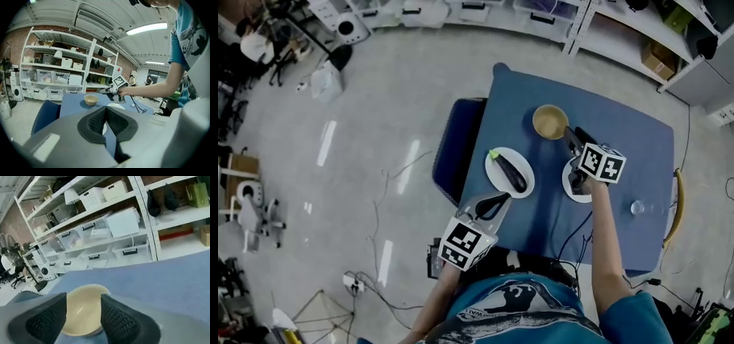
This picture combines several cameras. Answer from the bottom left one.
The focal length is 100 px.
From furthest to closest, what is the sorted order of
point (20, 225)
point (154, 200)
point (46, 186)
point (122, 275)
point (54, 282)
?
point (20, 225) → point (54, 282) → point (46, 186) → point (154, 200) → point (122, 275)

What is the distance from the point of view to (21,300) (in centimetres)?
29.2

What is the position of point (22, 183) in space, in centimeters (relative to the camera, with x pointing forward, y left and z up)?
(151.1, 198.5, 189.0)

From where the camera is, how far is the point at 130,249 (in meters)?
1.142

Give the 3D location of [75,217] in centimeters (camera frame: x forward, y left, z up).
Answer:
(119.8, 38.1, 55.3)

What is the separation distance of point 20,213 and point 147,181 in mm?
3419

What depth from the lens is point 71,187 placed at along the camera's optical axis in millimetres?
1023

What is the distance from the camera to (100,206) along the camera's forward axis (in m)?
1.045

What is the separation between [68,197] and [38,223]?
5.821 feet

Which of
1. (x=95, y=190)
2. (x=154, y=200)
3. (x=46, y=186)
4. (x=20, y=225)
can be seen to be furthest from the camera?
(x=20, y=225)

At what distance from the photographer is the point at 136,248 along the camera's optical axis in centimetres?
111.6

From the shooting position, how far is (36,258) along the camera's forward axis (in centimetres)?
220.3

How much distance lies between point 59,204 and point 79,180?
937 mm

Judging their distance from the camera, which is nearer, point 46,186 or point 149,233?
point 149,233

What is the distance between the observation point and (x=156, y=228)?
100.8cm

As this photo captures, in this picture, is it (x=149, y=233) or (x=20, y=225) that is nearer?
(x=149, y=233)

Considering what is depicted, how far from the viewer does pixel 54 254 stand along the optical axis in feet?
5.407

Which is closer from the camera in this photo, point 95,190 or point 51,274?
point 95,190

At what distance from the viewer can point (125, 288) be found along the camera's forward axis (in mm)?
257

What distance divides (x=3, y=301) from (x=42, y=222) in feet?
7.868

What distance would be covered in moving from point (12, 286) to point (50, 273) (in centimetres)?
182.2

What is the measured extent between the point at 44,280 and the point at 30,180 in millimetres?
2553

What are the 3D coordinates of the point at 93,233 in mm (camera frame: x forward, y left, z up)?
(1178, 131, 316)
